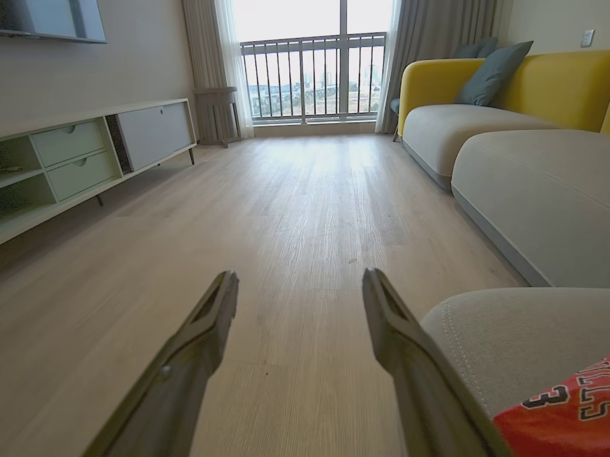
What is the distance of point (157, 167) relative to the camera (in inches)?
102.73

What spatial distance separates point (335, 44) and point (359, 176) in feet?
7.083

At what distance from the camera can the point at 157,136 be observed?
1989mm

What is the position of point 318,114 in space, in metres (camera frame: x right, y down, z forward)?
(0.160, -1.345, 3.685)

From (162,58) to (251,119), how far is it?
107.9cm

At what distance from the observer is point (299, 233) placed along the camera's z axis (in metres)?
1.334

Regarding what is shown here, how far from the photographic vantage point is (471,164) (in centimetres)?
124.5

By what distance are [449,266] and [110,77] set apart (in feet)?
7.744

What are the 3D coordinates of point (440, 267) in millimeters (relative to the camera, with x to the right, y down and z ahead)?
(449, 130, 1046)

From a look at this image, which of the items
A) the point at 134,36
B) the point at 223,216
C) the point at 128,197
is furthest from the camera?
the point at 134,36

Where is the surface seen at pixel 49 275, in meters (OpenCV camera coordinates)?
(-0.981, 0.180, 1.154)

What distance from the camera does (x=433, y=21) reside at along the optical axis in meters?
2.898

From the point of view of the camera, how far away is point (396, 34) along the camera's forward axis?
9.809 feet

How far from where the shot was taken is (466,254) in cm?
110.7

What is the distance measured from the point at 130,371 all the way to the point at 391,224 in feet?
3.530

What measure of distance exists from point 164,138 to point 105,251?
1.060 m

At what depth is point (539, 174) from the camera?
2.772 feet

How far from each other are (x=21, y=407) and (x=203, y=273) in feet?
1.902

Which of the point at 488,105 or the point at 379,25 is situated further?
the point at 379,25

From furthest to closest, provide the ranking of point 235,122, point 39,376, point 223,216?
point 235,122 > point 223,216 > point 39,376

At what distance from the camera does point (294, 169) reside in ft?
7.445

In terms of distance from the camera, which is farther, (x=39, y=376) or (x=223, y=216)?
(x=223, y=216)

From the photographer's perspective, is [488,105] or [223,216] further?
[488,105]
